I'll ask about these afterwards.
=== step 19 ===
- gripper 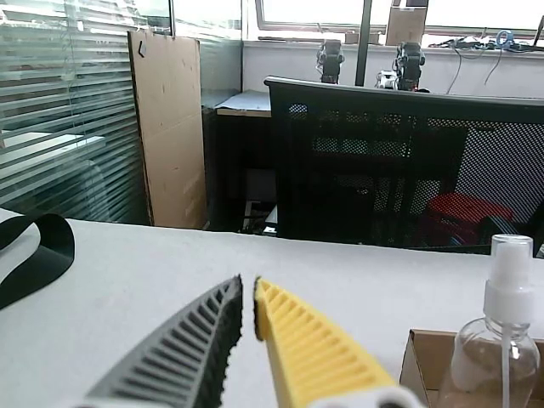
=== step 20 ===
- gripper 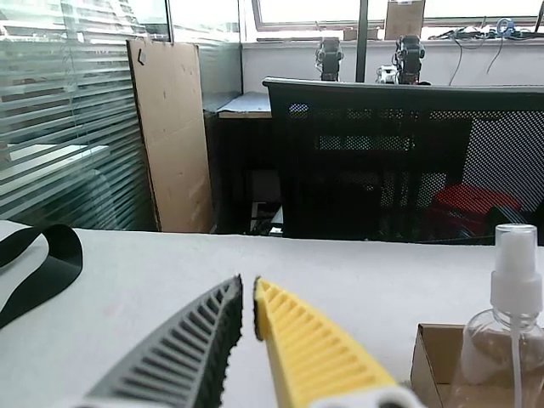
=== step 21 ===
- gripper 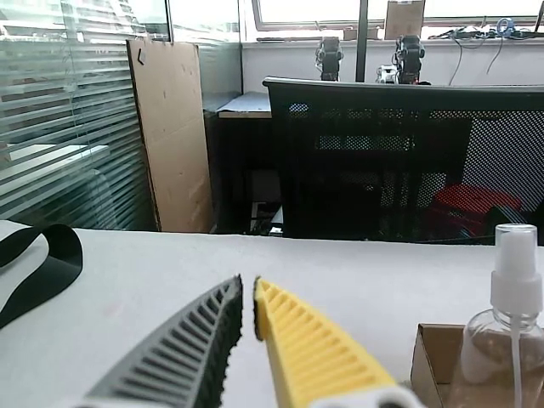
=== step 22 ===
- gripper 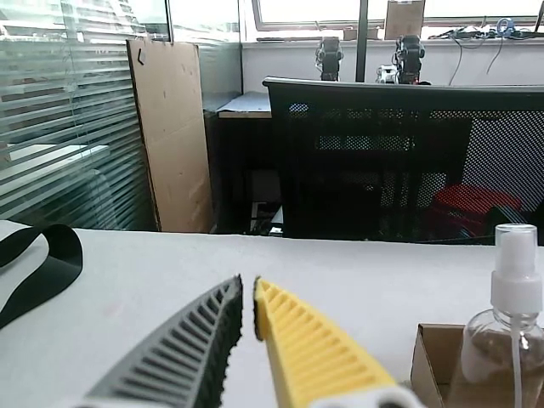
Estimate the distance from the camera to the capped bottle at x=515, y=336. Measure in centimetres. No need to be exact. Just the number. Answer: 17
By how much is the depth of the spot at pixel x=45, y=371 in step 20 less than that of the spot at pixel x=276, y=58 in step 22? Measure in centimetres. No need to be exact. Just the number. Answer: 151
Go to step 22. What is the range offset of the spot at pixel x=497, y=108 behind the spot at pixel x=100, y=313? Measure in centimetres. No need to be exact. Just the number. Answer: 23
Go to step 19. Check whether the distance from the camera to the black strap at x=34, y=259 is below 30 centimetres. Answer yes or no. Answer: No
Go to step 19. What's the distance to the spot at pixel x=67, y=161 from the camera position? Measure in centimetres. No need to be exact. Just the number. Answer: 73
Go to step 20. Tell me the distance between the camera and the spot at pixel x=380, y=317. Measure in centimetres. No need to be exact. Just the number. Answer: 37
